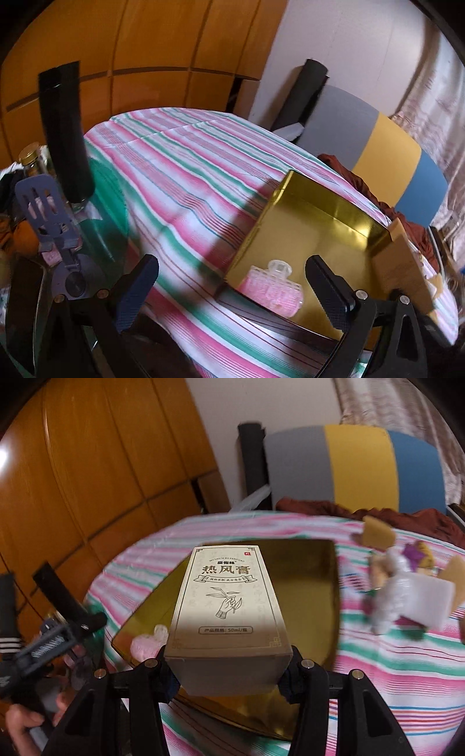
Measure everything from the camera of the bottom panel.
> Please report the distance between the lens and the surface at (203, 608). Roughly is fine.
9 centimeters
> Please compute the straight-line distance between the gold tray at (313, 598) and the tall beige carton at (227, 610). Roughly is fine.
20 centimeters
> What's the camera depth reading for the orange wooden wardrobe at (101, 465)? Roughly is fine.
55 centimeters
